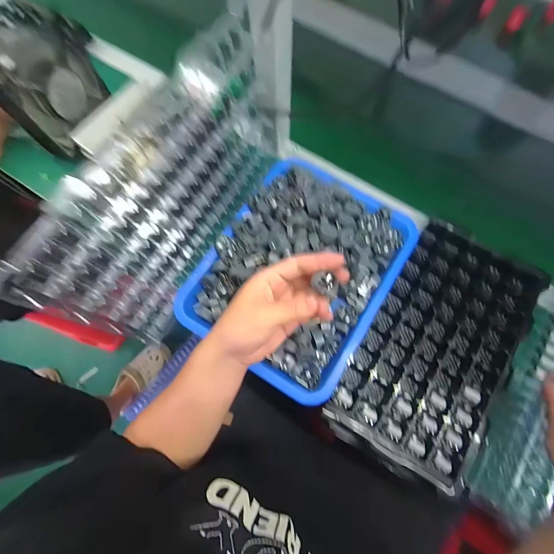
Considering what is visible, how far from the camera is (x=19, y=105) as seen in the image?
0.447 meters

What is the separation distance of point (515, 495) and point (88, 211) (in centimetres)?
59.2

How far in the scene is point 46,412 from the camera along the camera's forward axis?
1.816ft

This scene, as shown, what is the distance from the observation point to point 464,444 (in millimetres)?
351

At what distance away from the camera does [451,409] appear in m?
0.375

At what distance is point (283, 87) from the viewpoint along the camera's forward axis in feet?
1.456

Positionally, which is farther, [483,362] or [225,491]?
[483,362]

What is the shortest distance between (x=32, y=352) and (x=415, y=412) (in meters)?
1.319

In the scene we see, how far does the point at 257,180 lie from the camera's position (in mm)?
500

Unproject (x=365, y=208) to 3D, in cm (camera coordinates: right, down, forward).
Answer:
(14.4, -10.9, 46.9)

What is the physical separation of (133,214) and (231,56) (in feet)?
0.692

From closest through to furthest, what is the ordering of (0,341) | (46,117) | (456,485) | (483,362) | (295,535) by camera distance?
(295,535), (456,485), (483,362), (46,117), (0,341)

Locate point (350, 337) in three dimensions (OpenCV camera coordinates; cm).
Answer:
(10.7, 8.8, 40.3)

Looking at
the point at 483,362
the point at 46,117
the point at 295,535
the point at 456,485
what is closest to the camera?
the point at 295,535

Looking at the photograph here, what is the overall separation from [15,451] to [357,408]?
0.606 m

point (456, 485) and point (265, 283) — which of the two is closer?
point (265, 283)

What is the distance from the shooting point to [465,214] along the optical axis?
60.59 inches

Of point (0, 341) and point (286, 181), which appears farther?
point (0, 341)

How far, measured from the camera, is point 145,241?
0.337 meters

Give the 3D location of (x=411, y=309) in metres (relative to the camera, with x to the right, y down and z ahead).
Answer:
(0.211, 0.052, 0.437)

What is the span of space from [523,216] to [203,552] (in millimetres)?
1661

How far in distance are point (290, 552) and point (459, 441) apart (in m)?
0.254

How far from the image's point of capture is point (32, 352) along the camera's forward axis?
3.575 feet
